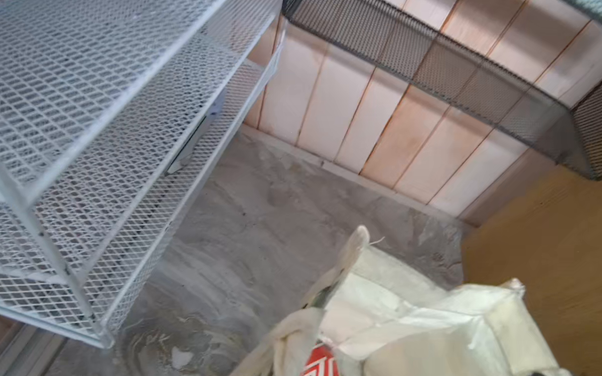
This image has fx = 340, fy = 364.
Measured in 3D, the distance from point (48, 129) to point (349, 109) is 41.6 cm.
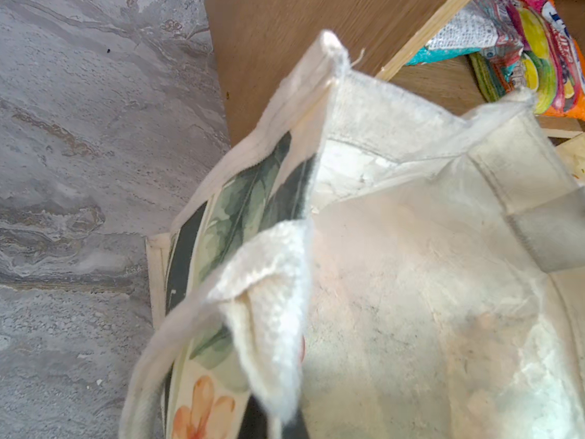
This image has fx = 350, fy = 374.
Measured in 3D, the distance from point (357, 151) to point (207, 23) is 36.4 cm.
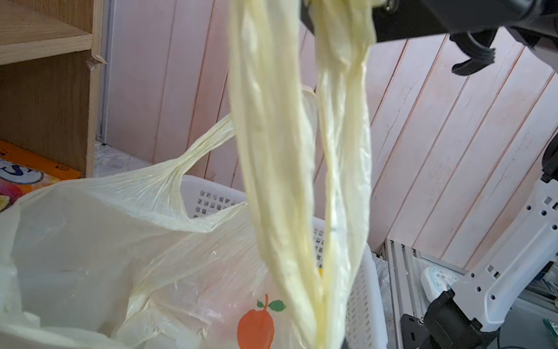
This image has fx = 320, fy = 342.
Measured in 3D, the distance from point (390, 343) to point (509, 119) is 48.2 cm.
